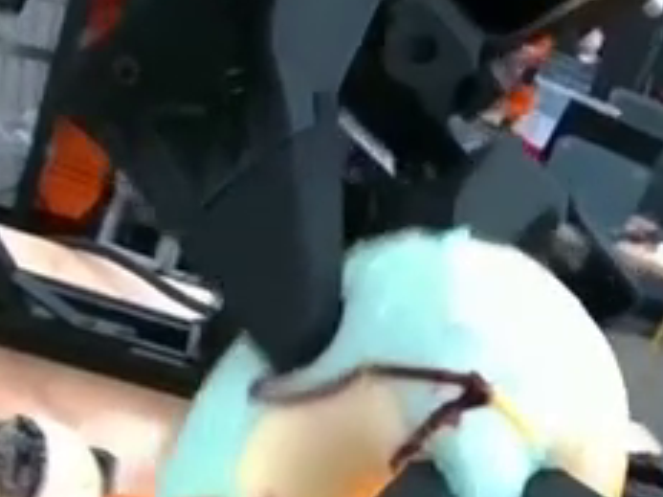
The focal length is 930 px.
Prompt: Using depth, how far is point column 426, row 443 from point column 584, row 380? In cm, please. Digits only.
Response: 2.2

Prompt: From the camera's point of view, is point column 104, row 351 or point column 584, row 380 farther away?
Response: point column 104, row 351

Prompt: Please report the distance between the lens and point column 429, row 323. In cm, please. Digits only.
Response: 11.3

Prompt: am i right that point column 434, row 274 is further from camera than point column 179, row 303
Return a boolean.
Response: false

